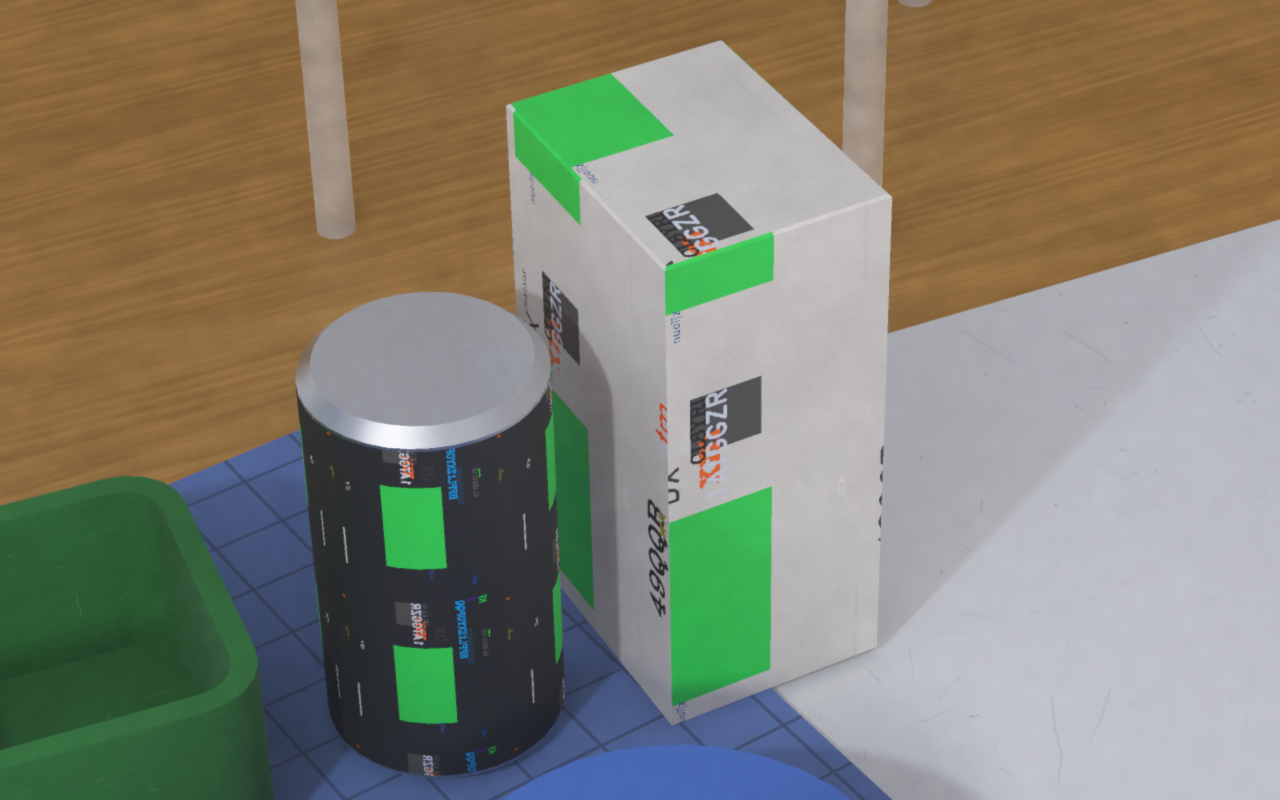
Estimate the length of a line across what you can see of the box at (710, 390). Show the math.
Actual size ≈ 18.2 cm
Edge pixels: (693, 49), (726, 704)
Apparent size = √((726 − 693)² + (704 − 49)²) = 656 px
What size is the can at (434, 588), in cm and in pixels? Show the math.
Actual size ≈ 13.3 cm
Edge pixels: (418, 292), (445, 777)
Apparent size = √((445 − 418)² + (777 − 292)²) = 486 px
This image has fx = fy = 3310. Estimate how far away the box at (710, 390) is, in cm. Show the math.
Distance from the camera = focal length × actual size ÷ apparent size = 3310 × 18.2 ÷ 656 = 91.8 cm
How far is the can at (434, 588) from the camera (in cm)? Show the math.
Distance from the camera = focal length × actual size ÷ apparent size = 3310 × 13.3 ÷ 486 = 90.6 cm
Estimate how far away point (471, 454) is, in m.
0.83
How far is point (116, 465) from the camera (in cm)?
218.1
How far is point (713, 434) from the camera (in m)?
0.86
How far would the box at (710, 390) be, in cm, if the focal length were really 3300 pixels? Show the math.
Distance from the camera = focal length × actual size ÷ apparent size = 3300 × 18.2 ÷ 656 = 91.6 cm
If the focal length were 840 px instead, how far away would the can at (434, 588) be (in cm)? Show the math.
Distance from the camera = focal length × actual size ÷ apparent size = 840 × 13.3 ÷ 486 = 23.0 cm
